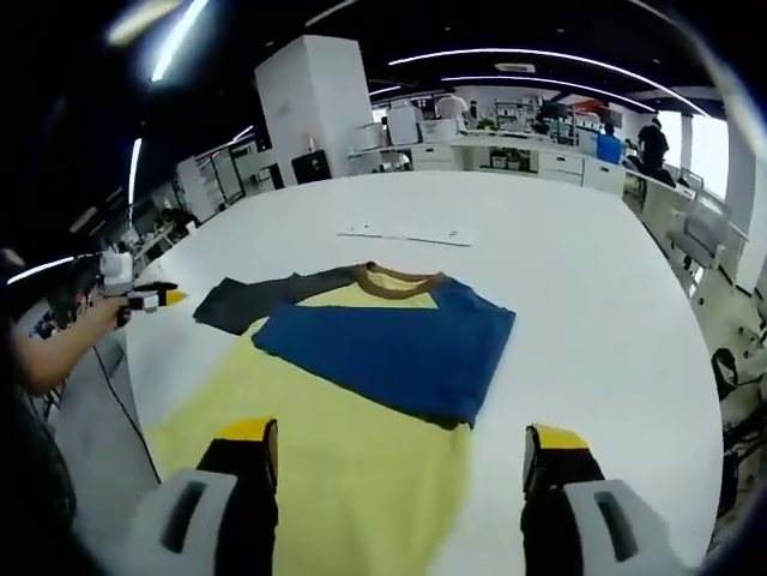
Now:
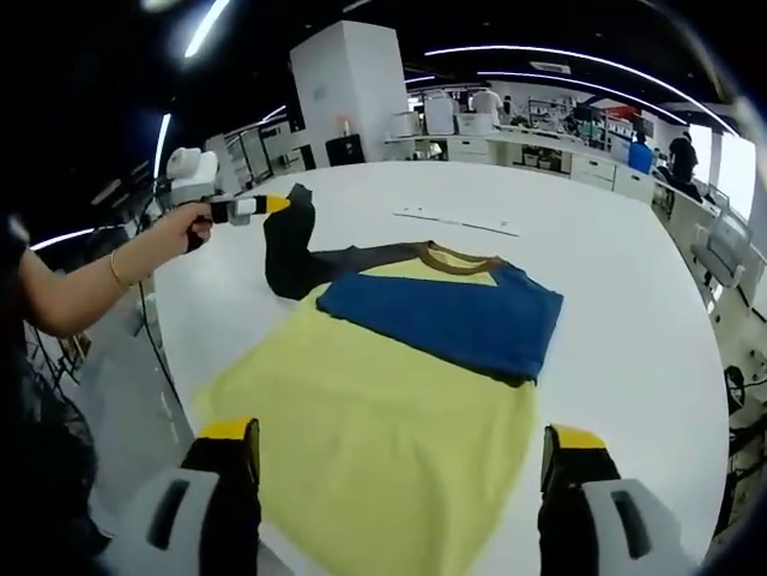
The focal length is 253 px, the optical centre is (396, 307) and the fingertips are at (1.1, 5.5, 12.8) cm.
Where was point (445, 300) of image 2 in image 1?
[378, 329]
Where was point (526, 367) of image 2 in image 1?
[461, 407]
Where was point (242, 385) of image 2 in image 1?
[191, 425]
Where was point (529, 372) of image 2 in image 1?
[463, 413]
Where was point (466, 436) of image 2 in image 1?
[392, 486]
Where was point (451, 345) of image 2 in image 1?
[380, 382]
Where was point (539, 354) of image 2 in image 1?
[479, 389]
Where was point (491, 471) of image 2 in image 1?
[419, 524]
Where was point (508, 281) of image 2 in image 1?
[451, 301]
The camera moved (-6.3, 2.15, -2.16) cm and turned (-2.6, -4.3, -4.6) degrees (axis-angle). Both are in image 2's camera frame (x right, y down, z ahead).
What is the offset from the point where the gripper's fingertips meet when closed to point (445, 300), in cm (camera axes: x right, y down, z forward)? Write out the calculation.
Same point in image 1: (378, 329)
Lens distortion: small
Without the rotation = (378, 329) rotated by (2.6, 4.3, 4.6) degrees = (396, 317)
Shift in x = 396 - 445 = -49 px
Pixels from centre = 396 - 396 = 0 px
Depth = (focal length × move right - pixels from centre × move ahead) / shift = (253 × (-6.3) - 0 × (-2.16)) / (-49) = (-1593.9 - 0) / (-49) = -1593.9 / (-49) = 32.5 cm
Right of the camera = (x - centre x) × depth / focal length = (445 - 396) × 32.5 / 253 = 6.3 cm
Down from the camera = (y - centre y) × depth / focal length = (300 - 307) × 32.5 / 253 = -0.9 cm
From the fingertips = (right, down, depth) - fingertips = (6.3, -0.9, 32.5) - (1.1, 5.5, 12.8) = (5.2, -6.4, 19.7) cm
Between the fingers? no
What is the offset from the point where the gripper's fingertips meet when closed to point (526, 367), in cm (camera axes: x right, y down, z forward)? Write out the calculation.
Same point in image 1: (461, 407)
Lens distortion: too large to triangulate
Depth ≈ 22.3 cm
Right of the camera ≈ 12.9 cm
Down from the camera ≈ 6.0 cm
From the fingertips = (right, down, depth) - fingertips = (12.9, 6.0, 22.3) - (1.1, 5.5, 12.8) = (11.8, 0.5, 9.5) cm
Between the fingers? no
